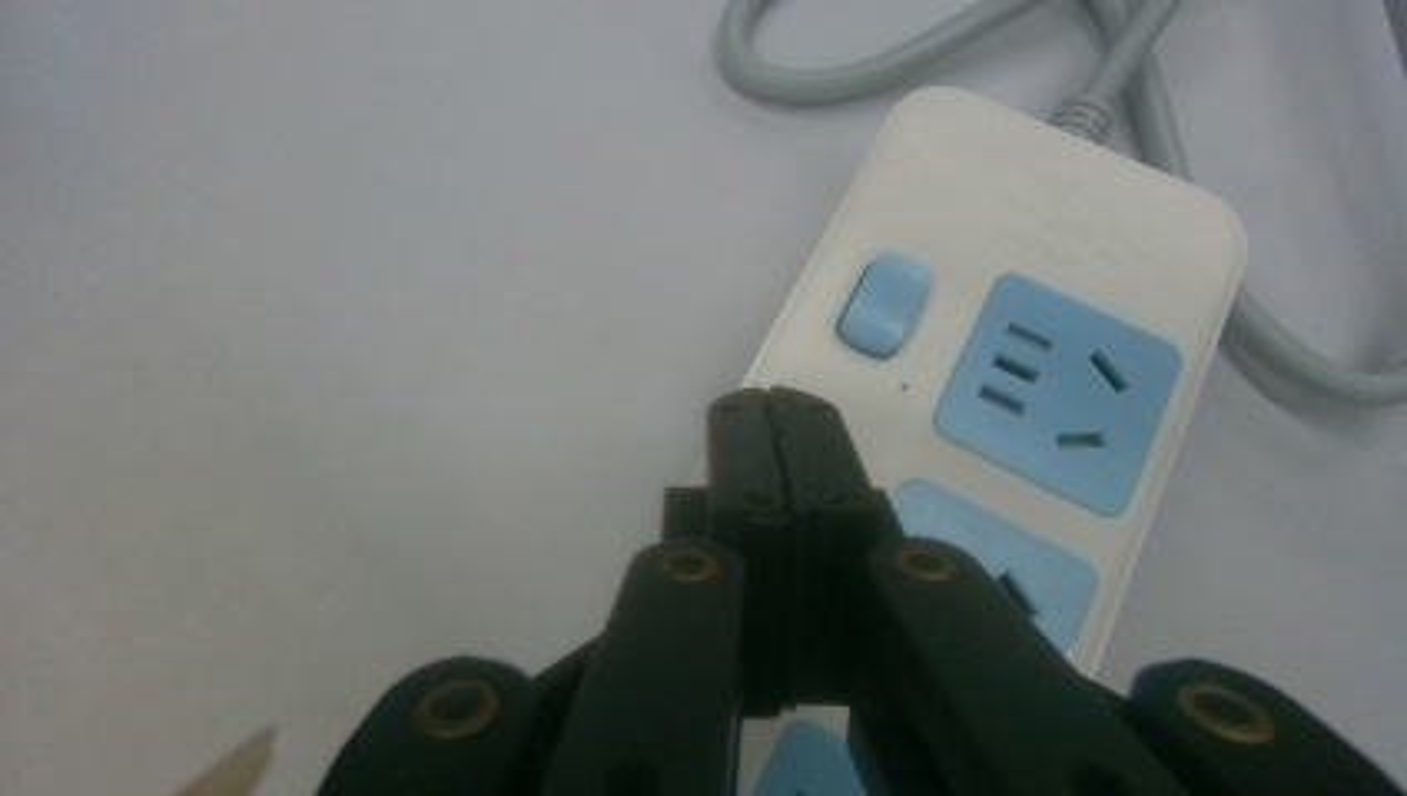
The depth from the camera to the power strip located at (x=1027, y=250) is 13.0 centimeters.
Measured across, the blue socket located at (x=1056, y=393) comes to 3.4 centimeters.
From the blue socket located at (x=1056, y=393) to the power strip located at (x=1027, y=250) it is 2.7 centimeters.
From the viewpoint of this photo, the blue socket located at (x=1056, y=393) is 12.3 centimeters away.
